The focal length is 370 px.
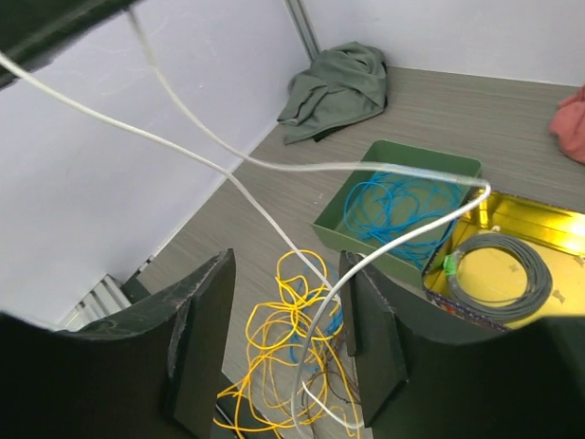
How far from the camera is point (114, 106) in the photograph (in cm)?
67.8

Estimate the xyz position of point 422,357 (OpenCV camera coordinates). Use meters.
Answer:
(0.021, 0.023, 0.061)

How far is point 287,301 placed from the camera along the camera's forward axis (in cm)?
58.1

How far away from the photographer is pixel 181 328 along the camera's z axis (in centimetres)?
8.2

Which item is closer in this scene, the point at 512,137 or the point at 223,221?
the point at 512,137

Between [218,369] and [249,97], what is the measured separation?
2.695 ft

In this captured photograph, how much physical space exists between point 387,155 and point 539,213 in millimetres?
251

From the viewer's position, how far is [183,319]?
8.4cm

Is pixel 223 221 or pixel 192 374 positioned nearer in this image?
pixel 192 374

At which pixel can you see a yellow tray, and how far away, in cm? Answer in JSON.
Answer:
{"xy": [549, 217], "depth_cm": 46.0}

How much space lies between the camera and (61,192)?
67.1cm

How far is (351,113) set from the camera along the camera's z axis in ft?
2.478

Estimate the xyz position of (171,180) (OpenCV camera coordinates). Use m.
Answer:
(-0.265, -0.085, 0.810)

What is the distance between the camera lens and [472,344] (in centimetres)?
4.4

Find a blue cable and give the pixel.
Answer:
(397,203)

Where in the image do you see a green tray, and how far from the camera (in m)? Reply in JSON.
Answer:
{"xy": [421, 153], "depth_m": 0.586}

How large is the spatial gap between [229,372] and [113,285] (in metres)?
0.362

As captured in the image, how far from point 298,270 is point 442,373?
55.7 cm

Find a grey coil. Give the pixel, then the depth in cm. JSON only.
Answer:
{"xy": [506, 264], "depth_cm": 47.7}

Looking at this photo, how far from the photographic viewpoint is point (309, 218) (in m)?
0.662

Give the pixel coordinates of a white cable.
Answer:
(369, 167)

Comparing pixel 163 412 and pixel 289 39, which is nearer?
pixel 163 412
